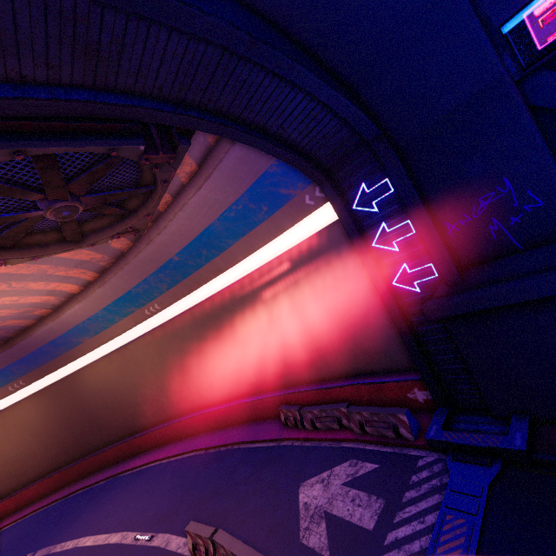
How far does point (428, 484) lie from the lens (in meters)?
7.55

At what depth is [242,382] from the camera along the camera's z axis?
54.9 feet

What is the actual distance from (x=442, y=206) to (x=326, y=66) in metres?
4.67

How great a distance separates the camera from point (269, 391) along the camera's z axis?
15.8 meters

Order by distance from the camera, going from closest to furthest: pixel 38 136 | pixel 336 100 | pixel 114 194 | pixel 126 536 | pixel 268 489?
pixel 38 136
pixel 336 100
pixel 114 194
pixel 268 489
pixel 126 536

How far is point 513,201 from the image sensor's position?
661cm

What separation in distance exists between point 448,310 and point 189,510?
41.8 feet

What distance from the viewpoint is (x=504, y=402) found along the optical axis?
7875 mm

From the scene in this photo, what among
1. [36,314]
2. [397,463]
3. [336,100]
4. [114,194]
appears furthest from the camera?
[36,314]

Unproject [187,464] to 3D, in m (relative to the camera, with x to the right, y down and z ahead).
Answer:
(-5.08, 10.43, 15.56)

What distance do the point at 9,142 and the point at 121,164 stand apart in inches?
117

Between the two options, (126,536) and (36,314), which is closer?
(126,536)

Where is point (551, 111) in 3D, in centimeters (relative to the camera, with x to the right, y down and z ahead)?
(724, -441, 737)

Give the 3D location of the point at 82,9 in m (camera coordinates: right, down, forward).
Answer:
(-2.86, -3.92, 4.05)

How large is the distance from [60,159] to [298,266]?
8.72m

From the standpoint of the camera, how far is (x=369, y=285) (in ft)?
34.5

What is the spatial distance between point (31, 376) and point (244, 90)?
26709 mm

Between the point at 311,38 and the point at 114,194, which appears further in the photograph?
the point at 114,194

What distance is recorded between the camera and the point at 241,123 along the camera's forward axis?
24.6 ft

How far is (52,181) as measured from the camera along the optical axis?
6254mm

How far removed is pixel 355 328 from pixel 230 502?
836 cm

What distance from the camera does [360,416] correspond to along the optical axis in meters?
10.5

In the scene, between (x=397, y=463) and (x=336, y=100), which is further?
(x=397, y=463)
